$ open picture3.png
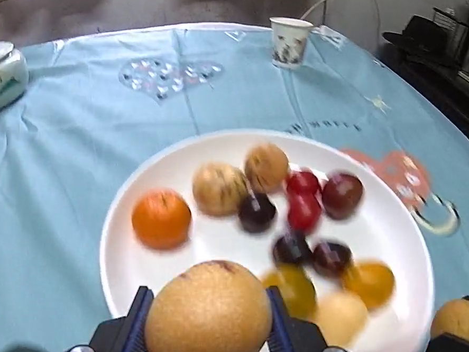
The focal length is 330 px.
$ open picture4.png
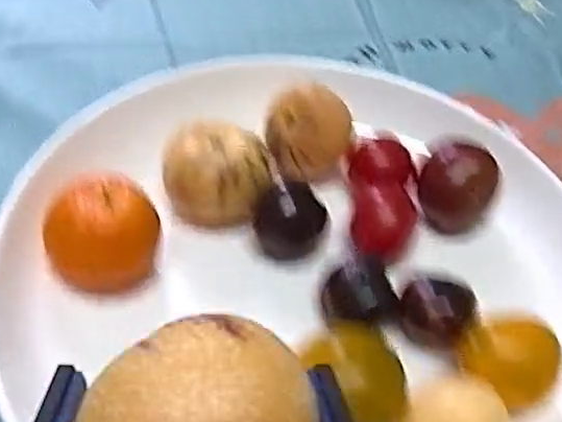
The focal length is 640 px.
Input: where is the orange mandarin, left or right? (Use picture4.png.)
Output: left
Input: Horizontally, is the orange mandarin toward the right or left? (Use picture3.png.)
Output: left
